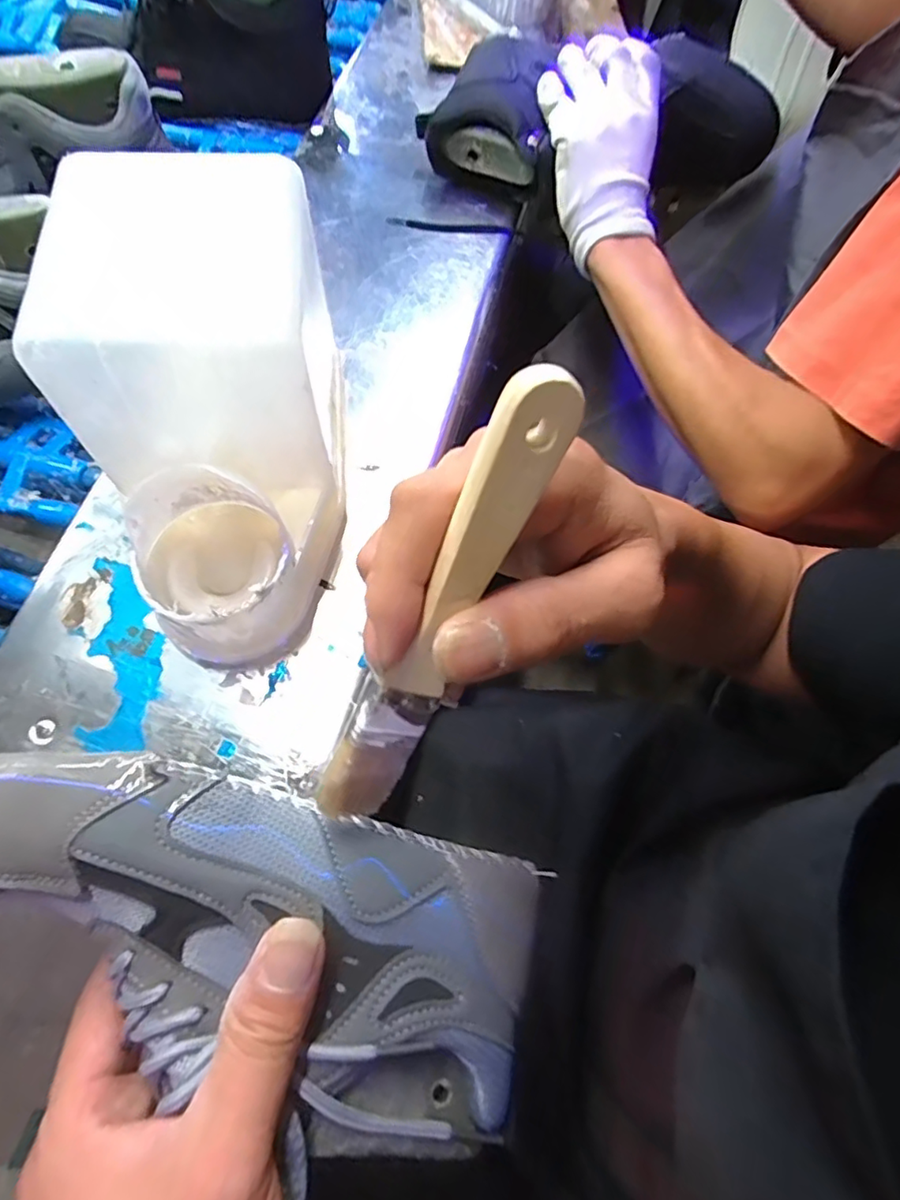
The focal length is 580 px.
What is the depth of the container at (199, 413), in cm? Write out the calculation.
Edges: (176, 154), (196, 661)
True size parallel to the image plane ≈ 30.5 cm
Apparent size = √((196 - 176)² + (661 - 154)²) = 507 px
Distance from the camera = focal length × true size / apparent size = 580 × 30.5 / 507 = 34.9 cm
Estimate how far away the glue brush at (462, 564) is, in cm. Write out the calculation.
Edges: (561, 367), (337, 816)
True size parallel to the image plane ≈ 15.2 cm
Apparent size = √((561 - 337)² + (816 - 367)²) = 502 px
Distance from the camera = focal length × true size / apparent size = 580 × 15.2 / 502 = 17.6 cm
